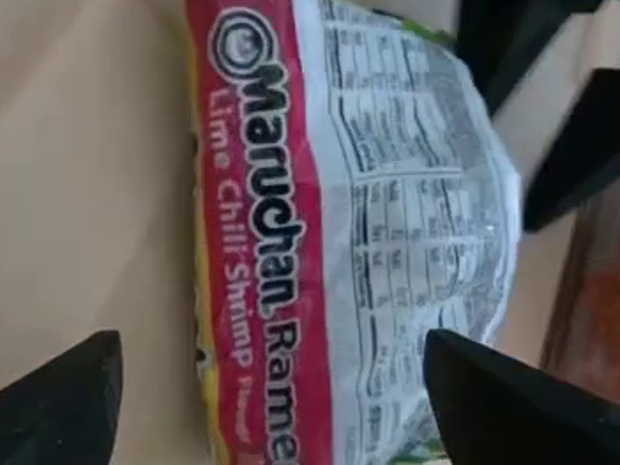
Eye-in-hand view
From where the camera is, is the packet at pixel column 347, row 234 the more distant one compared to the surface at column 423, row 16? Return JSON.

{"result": false}

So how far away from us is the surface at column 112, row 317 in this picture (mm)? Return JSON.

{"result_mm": 125}

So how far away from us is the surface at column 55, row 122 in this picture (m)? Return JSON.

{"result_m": 0.12}

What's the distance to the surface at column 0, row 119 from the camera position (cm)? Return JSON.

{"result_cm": 11}

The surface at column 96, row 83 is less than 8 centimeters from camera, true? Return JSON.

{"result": false}

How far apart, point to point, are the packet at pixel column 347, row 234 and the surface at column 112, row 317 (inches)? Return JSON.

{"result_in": 2}

